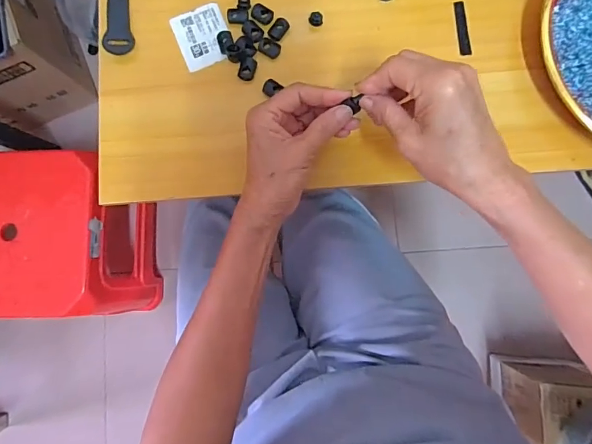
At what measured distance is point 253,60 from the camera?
1.241ft

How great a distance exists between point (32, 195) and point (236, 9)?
0.456 metres

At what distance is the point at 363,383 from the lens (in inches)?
16.70

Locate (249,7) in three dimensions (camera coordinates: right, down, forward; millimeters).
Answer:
(-45, -205, 380)

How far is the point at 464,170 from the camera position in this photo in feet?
0.903

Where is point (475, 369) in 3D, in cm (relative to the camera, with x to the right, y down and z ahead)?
(18.1, 14.7, 47.4)

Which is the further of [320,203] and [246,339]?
[320,203]

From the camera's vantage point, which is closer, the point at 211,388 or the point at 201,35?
the point at 211,388

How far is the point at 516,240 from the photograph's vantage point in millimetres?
291

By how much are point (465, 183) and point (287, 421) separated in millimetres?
275

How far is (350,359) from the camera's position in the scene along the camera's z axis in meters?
0.468

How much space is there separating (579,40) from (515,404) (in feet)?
2.005

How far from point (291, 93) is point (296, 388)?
0.295 m

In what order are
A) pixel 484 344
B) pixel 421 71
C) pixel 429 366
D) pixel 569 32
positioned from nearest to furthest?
pixel 421 71
pixel 569 32
pixel 429 366
pixel 484 344

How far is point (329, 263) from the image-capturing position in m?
0.518

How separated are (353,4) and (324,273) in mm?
300

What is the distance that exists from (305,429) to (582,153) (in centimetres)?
34.3

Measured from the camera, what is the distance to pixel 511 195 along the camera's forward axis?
0.276m

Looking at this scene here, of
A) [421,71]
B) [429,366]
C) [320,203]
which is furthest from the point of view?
[320,203]

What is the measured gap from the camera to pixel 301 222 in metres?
0.569

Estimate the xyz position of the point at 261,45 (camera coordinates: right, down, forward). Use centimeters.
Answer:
(-3.3, -16.6, 37.9)

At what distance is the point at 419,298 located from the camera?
0.489m
